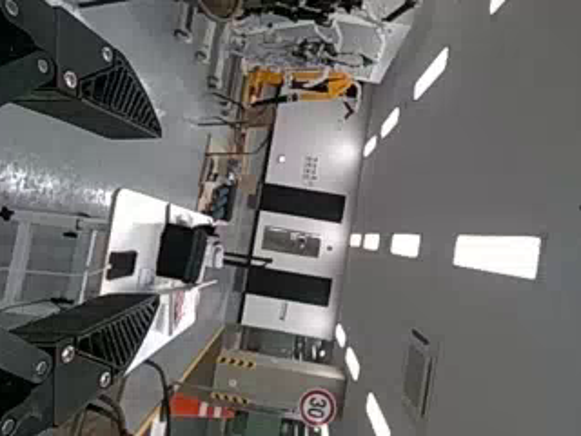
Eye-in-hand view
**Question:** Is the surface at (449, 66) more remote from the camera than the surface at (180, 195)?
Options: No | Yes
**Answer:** Yes

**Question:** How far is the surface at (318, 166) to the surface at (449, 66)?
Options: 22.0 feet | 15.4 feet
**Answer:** 15.4 feet

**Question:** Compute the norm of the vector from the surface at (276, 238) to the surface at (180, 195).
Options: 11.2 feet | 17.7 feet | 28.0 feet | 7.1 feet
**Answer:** 17.7 feet

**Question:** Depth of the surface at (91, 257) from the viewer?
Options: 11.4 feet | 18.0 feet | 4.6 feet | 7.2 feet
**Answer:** 7.2 feet

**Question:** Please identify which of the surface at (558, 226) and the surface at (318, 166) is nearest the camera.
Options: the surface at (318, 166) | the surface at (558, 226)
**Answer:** the surface at (558, 226)

